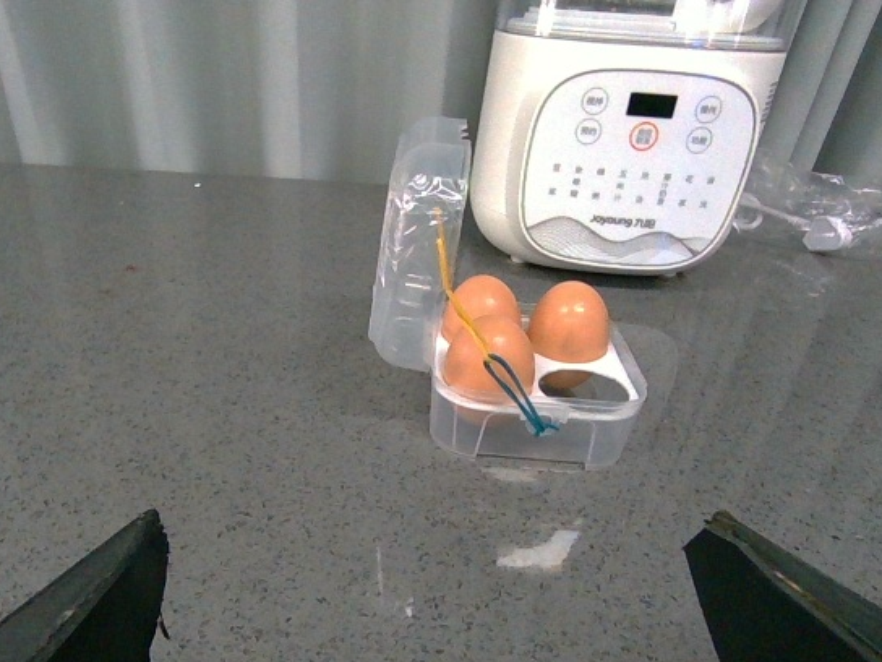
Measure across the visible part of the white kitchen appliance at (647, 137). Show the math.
Actual size ~ 19.4 cm
Endpoints: (479, 137), (757, 137)
Size in pixels = 757 - 479 = 278 px
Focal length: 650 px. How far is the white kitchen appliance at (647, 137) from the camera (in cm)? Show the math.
Distance = focal length * actual size / size in pixels = 650 * 19.4 / 278 = 45.4 cm
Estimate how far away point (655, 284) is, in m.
0.521
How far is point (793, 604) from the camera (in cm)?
7.9
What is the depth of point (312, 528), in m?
0.270
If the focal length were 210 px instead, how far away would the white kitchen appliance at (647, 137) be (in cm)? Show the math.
Distance = focal length * actual size / size in pixels = 210 * 19.4 / 278 = 14.7 cm
